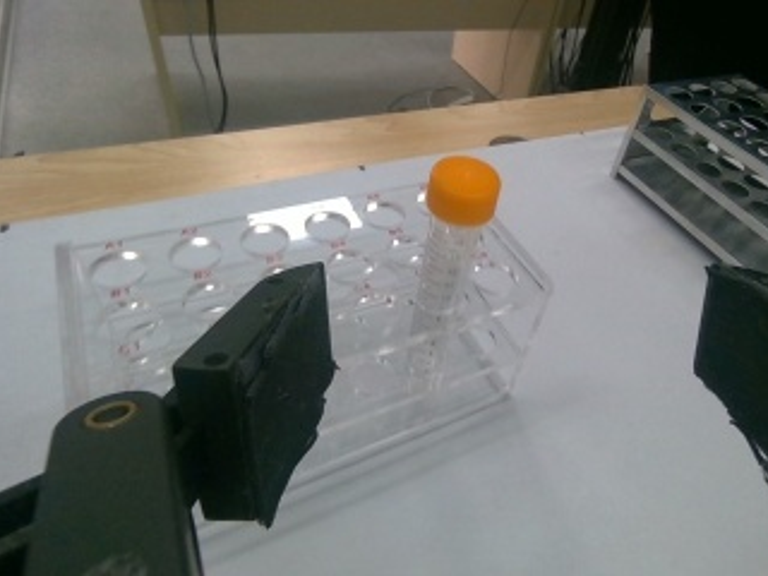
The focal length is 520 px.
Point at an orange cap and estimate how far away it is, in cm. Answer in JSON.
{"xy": [462, 193], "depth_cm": 14.7}
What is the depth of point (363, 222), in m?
0.209
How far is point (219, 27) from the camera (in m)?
1.254
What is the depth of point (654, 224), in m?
0.366
